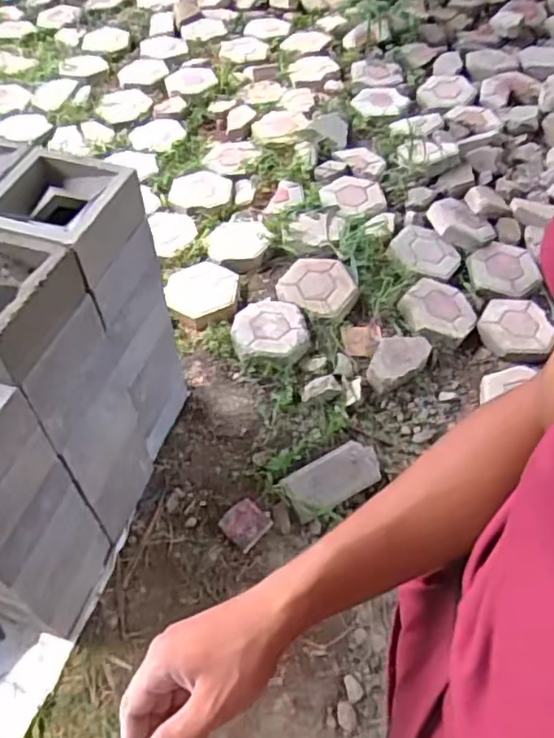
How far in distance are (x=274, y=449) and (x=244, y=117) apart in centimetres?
147.5

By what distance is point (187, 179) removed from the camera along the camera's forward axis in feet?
6.887

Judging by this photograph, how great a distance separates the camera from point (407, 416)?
1609mm

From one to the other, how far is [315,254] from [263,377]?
453 millimetres

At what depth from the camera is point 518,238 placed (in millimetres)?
2006

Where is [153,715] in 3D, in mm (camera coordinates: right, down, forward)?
(-84, 234, 447)

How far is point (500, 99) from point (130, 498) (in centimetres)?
219.9

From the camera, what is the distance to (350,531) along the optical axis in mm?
445

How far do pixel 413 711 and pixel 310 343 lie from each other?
4.067 feet

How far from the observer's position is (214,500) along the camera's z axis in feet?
4.698

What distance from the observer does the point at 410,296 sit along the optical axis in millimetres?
1805

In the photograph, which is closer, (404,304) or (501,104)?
(404,304)

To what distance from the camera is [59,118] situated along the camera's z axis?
7.413 ft

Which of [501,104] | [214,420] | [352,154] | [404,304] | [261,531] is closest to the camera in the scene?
[261,531]

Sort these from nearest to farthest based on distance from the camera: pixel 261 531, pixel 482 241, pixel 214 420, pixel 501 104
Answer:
pixel 261 531 → pixel 214 420 → pixel 482 241 → pixel 501 104

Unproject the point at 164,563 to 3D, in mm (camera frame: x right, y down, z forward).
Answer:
(-236, 404, 1360)

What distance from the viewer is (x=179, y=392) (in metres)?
1.573

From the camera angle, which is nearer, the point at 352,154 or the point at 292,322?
the point at 292,322

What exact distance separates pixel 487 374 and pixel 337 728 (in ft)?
2.999

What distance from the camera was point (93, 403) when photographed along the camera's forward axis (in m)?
1.142

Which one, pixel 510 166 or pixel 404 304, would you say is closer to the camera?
pixel 404 304

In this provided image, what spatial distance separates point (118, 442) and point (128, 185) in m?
0.537

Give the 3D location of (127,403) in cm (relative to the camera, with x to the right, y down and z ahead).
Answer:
(-30.0, 6.8, 128.0)
